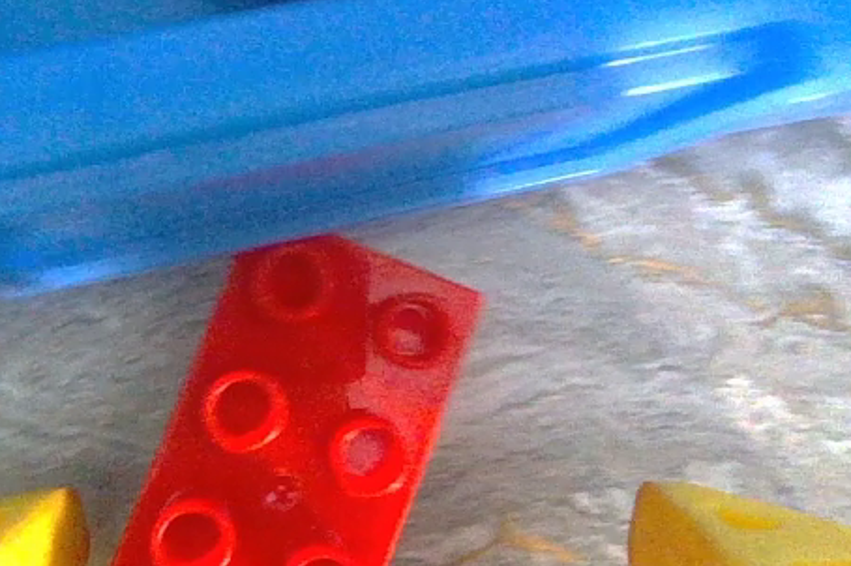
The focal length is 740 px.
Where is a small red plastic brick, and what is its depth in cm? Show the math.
Pixel: (257, 542)
Edges: (159, 452), (395, 545)
Apparent size = √((395 − 159)² + (545 − 452)²) = 254 px
Actual size ≈ 3.1 cm
Depth = focal length × actual size / apparent size = 740 × 3.1 / 254 = 9.0 cm
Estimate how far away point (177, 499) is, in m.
0.09
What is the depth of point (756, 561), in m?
0.07
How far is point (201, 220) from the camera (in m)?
0.07
